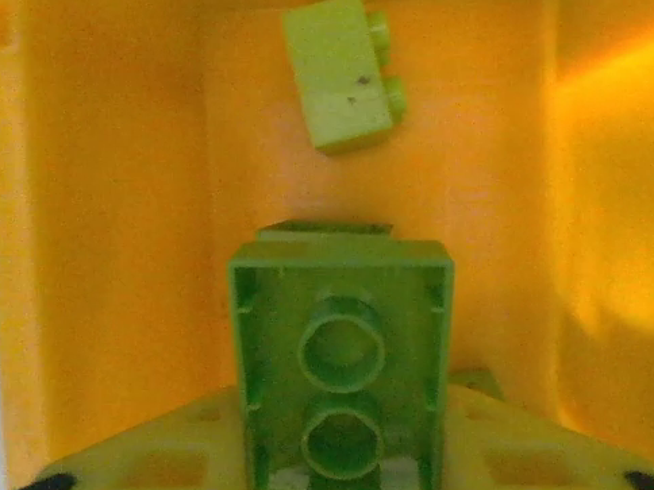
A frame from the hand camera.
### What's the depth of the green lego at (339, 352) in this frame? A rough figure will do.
The camera is 8 cm from the green lego at (339, 352).

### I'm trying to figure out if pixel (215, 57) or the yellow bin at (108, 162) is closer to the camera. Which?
It's the yellow bin at (108, 162).

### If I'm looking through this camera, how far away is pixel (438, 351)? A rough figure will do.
Its depth is about 7 cm.

